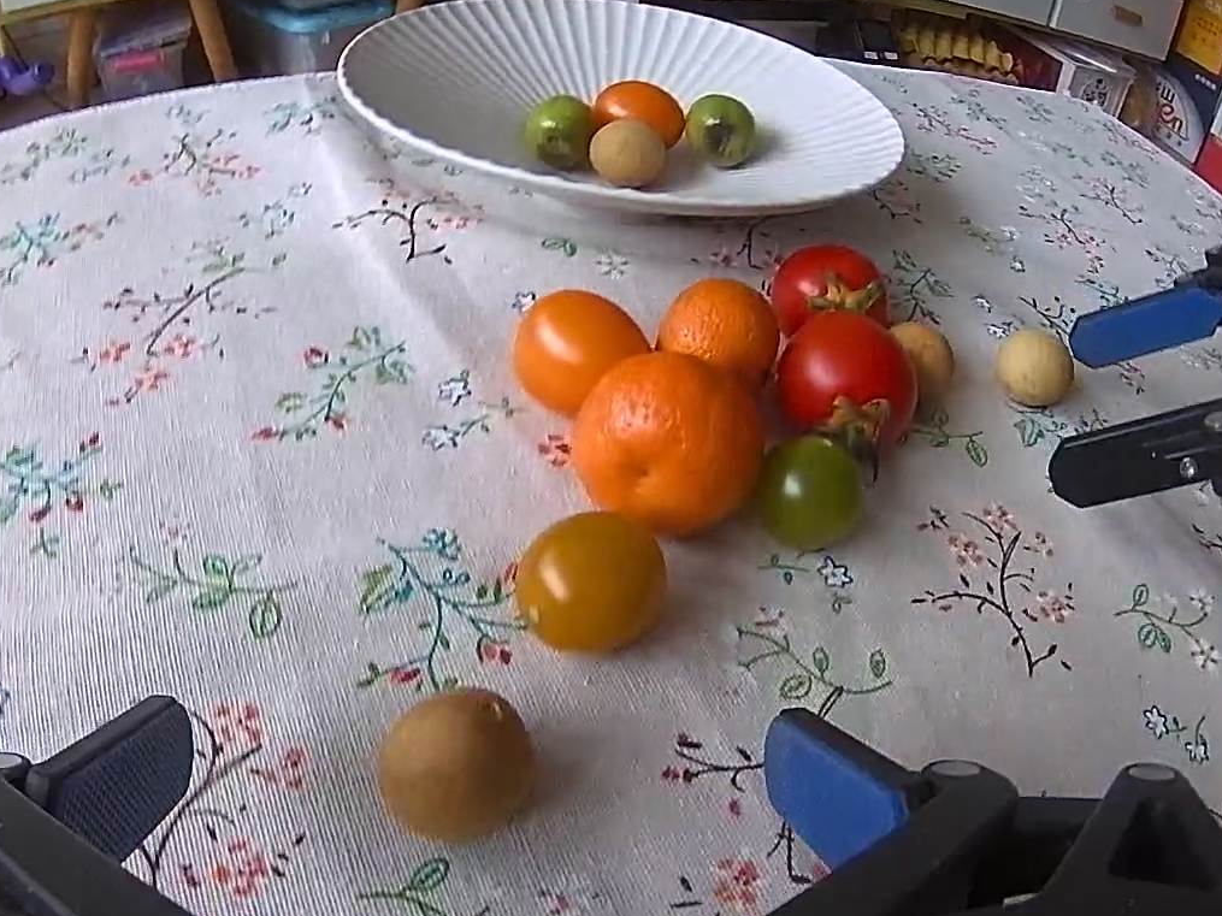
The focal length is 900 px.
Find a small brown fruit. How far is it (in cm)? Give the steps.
Location: (459, 764)
Opposite edges: (378, 791), (534, 744)
Apparent span = sqrt((534 - 378)^2 + (791 - 744)^2) = 163 px
True span ≈ 2.8 cm
Distance = focal length * true span / apparent span = 900 * 2.8 / 163 = 15.5 cm
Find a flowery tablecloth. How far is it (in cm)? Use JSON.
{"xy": [86, 425], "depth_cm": 22.2}
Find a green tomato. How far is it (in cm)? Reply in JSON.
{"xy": [808, 488], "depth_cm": 19.0}
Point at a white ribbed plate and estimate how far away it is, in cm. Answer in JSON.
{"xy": [820, 94], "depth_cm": 32.3}
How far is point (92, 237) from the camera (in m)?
0.29
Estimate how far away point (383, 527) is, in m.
0.20
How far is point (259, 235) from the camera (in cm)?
28.6
